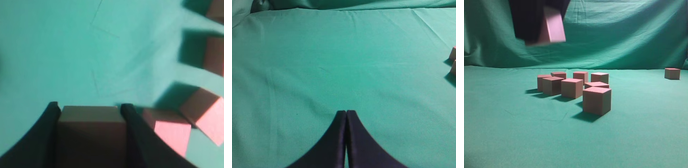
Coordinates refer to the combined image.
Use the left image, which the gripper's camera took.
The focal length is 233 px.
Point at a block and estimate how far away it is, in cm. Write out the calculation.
Pixel: (91, 138)
Edge pixels: (56, 139), (126, 139)
Span in pixels = 126 - 56 = 70 px
True span ≈ 2.8 cm
Depth = focal length * true span / span in pixels = 233 * 2.8 / 70 = 9.3 cm
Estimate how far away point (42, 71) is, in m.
0.204
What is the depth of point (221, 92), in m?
0.221
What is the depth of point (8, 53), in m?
0.201
